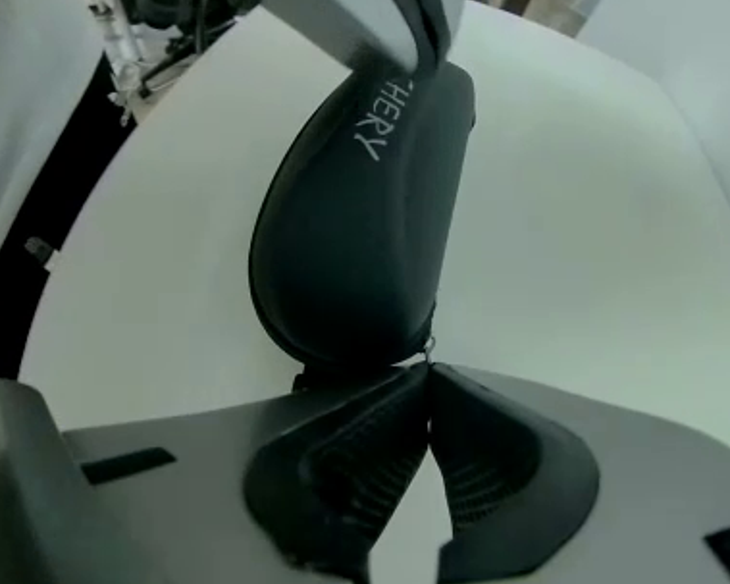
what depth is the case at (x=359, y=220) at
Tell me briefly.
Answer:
Roughly 0.100m.
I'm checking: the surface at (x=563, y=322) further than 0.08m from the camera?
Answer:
Yes.
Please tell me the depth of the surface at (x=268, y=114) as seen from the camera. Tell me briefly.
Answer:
About 0.170m from the camera.
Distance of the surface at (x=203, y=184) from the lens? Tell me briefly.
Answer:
Estimated at 0.153m.
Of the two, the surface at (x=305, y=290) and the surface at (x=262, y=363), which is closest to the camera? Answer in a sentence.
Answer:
Pretty sure it's the surface at (x=305, y=290).
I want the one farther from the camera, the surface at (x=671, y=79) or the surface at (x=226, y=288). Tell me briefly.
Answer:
Looks like the surface at (x=671, y=79).
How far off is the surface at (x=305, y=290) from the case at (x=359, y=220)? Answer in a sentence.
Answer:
It comes to 0.031m.
